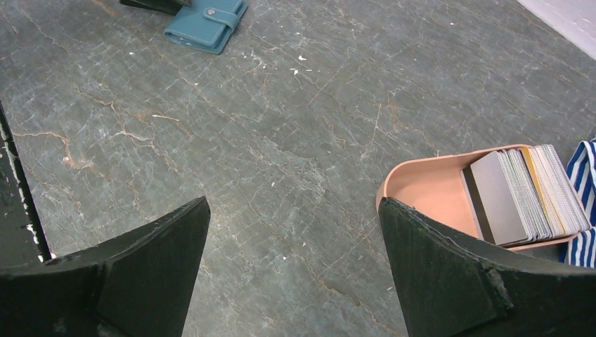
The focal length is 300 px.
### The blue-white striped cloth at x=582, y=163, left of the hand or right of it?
right

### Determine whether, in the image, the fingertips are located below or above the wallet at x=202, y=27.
below

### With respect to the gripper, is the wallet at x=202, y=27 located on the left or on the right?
left

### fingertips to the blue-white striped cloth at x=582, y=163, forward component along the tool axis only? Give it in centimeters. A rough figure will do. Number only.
14

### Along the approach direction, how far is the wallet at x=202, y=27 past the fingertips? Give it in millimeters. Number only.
316

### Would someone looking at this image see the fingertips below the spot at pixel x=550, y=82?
yes

